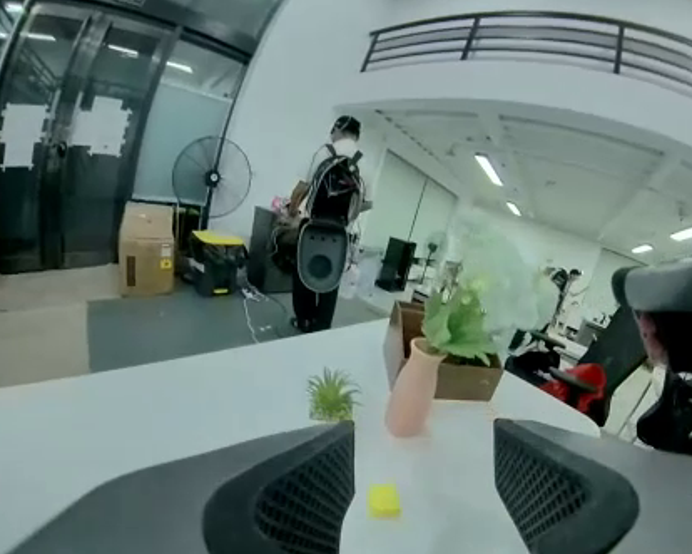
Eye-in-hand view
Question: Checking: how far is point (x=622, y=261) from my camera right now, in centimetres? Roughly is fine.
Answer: 305 centimetres

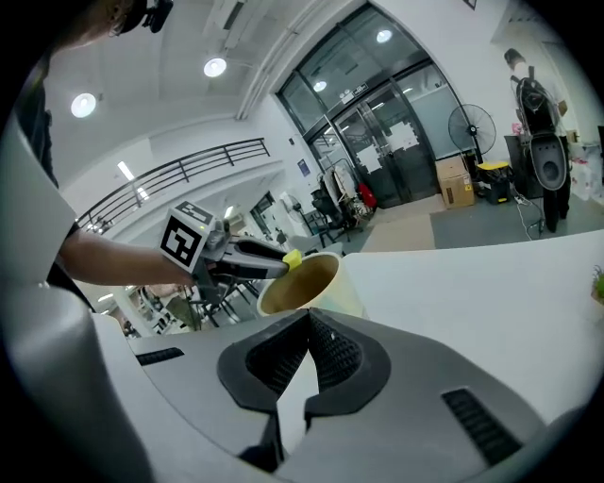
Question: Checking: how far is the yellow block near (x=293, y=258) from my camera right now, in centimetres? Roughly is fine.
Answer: 24 centimetres

